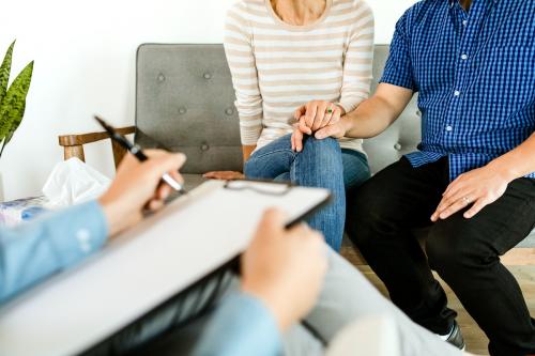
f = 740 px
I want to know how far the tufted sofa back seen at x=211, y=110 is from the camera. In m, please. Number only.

1.952

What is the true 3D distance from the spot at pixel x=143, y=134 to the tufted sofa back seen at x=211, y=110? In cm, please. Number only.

19.5

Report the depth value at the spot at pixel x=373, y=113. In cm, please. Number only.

156.6

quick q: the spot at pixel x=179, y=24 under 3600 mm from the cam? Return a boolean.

True

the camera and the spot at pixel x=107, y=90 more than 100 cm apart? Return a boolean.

True

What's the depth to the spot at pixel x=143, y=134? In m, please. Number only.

1.983

